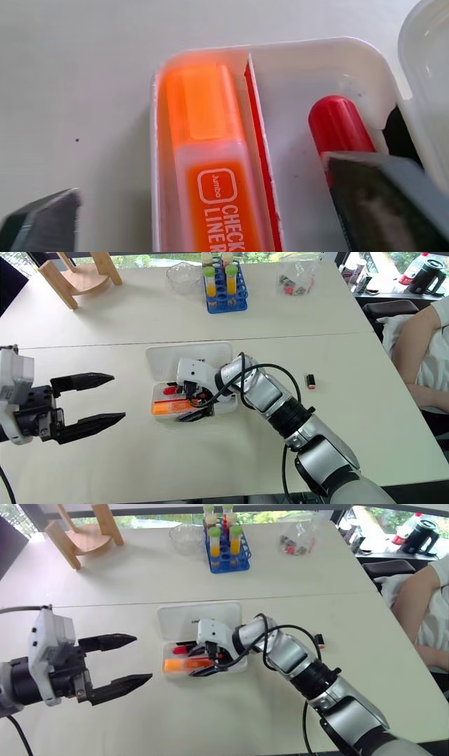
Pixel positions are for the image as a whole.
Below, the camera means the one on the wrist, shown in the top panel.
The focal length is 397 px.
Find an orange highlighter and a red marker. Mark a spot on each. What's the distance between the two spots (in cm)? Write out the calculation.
Orange highlighter: pixel (216, 210), depth ≈ 12.2 cm
Red marker: pixel (338, 126), depth ≈ 13.3 cm
Offset across the image ≈ 5.1 cm
Depth offset = 13.3 − 12.2 = 1.1 cm
Straight-line distance = √(offset across the image² + depth offset²) = √(5.1² + 1.1²) = 5.2 cm
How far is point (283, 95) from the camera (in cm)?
15.6
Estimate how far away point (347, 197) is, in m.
0.092
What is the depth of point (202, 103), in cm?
14.0
